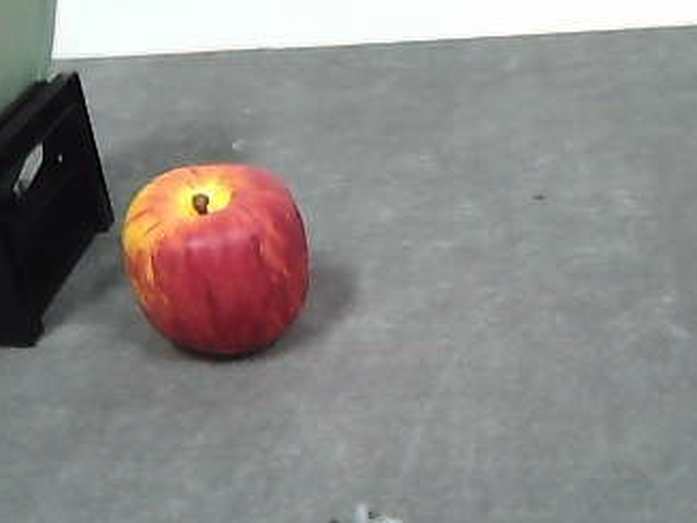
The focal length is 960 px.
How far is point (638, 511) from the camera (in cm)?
29.6
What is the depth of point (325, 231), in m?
0.469
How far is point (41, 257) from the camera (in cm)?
42.1
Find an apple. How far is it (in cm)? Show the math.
Location: (212, 235)
Edges: (215, 165), (215, 353)
Size in pixels = 353 - 165 = 188 px
Actual size ≈ 7.3 cm
Depth = focal length × actual size / size in pixels = 960 × 7.3 / 188 = 37.3 cm
